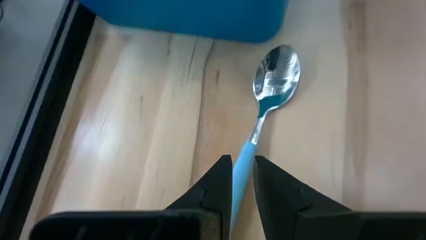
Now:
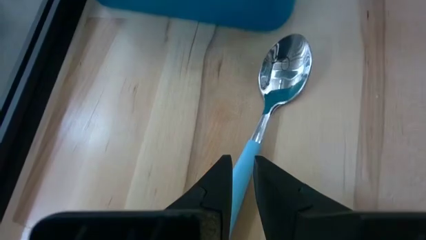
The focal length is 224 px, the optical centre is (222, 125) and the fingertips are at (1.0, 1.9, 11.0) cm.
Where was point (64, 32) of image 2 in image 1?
[75, 50]
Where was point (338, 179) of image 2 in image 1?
[328, 178]
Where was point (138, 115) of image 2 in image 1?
[145, 123]
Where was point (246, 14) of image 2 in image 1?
[239, 29]
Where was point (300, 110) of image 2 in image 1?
[292, 113]
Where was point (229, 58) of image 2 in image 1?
[226, 69]
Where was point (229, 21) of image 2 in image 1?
[225, 34]
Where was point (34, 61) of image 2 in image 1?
[50, 77]
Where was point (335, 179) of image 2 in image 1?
[325, 177]
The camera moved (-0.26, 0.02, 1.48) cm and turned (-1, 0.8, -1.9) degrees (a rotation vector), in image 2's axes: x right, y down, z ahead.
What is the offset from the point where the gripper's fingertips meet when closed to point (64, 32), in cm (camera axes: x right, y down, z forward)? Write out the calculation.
Same point in image 1: (75, 50)
Lens distortion: small
Corrected for the turn = (75, 50) rotated by (1, -0.8, 1.9) degrees = (72, 40)
Shift in x = 72 - 64 = 8 px, too small to triangulate
Depth ≈ 18.8 cm
Right of the camera ≈ -13.5 cm
Down from the camera ≈ -7.9 cm
Offset = (right, down, depth) - fingertips = (-13.5, -7.9, 18.8) - (1.0, 1.9, 11.0) = (-14.5, -9.8, 7.8) cm
Between the fingers? no
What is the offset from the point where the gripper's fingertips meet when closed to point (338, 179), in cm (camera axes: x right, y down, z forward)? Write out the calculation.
Same point in image 1: (328, 178)
Lens distortion: small
Corrected for the turn = (328, 178) rotated by (1, -0.8, 1.9) degrees = (322, 177)
Shift in x = 322 - 338 = -16 px
Pixels from centre = 322 - 222 = 100 px
Depth = (focal length × move right - pixels from centre × move ahead) / shift = (224 × (-0.26) - 100 × 1.48) / (-16) = (-58.24 - 148) / (-16) = -206.24 / (-16) = 12.9 cm
Right of the camera = (x - centre x) × depth / focal length = (338 - 222) × 12.9 / 224 = 6.7 cm
Down from the camera = (y - centre y) × depth / focal length = (179 - 125) × 12.9 / 224 = 3.1 cm
Offset = (right, down, depth) - fingertips = (6.7, 3.1, 12.9) - (1.0, 1.9, 11.0) = (5.7, 1.2, 1.9) cm
Between the fingers? no
